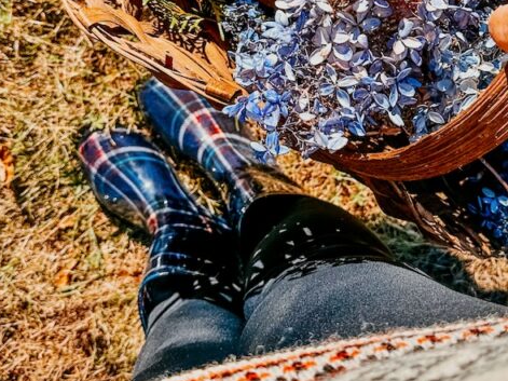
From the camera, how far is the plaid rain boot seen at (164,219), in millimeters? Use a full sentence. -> From the viewpoint of this photo, the plaid rain boot seen at (164,219) is 1065 mm away.
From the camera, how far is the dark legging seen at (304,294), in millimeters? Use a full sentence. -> From the viewpoint of this photo, the dark legging seen at (304,294) is 772 mm away.
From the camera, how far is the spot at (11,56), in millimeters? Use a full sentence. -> From the viewpoint of this photo, the spot at (11,56) is 1097 mm away.
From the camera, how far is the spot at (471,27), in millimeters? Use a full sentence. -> From the viewpoint of this photo, the spot at (471,27) is 738 mm away.
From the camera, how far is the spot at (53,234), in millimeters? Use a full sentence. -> From the viewpoint of this photo, the spot at (53,234) is 1102 mm away.
